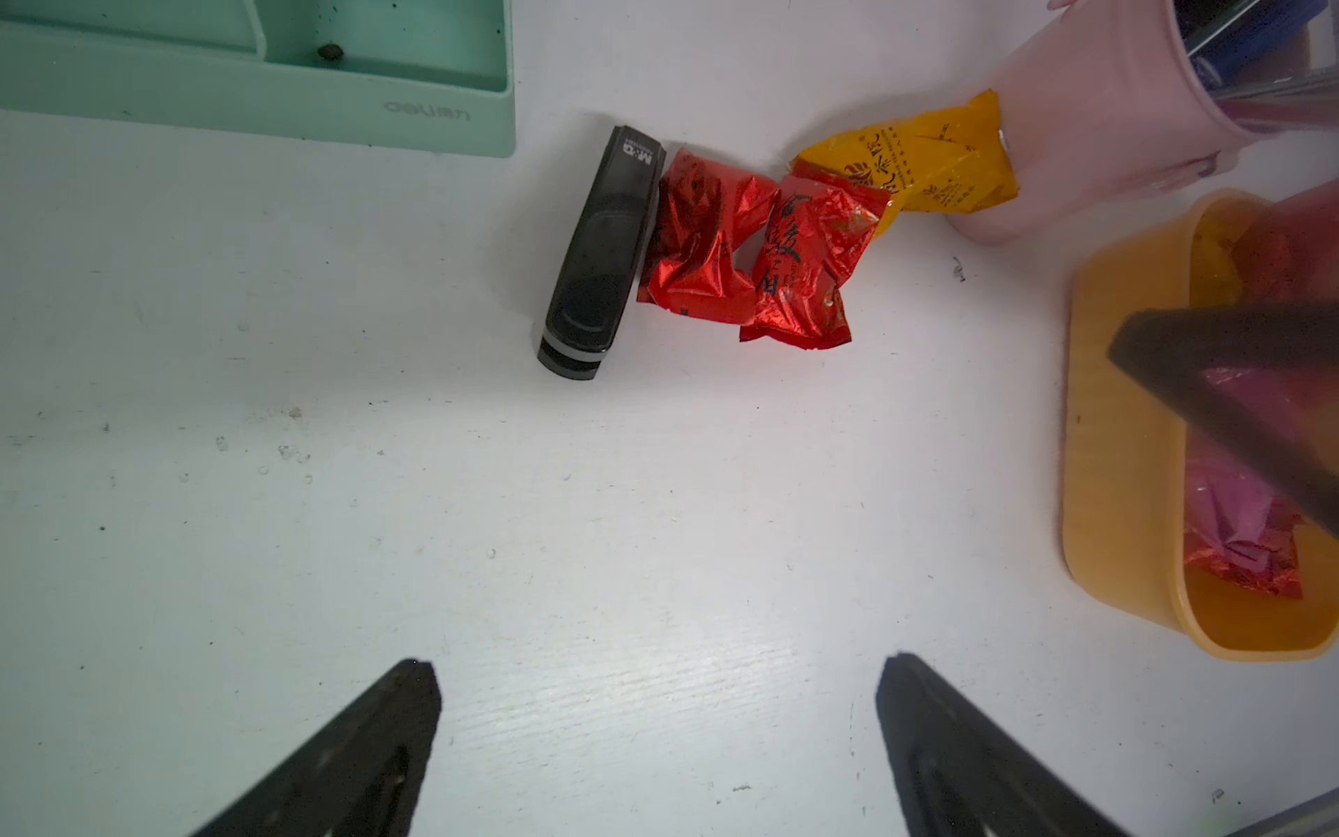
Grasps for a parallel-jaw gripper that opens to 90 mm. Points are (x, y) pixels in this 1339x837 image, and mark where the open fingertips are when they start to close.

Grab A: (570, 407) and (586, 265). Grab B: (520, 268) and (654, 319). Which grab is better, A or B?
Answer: B

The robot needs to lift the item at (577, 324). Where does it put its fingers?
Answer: [[515, 317], [658, 269]]

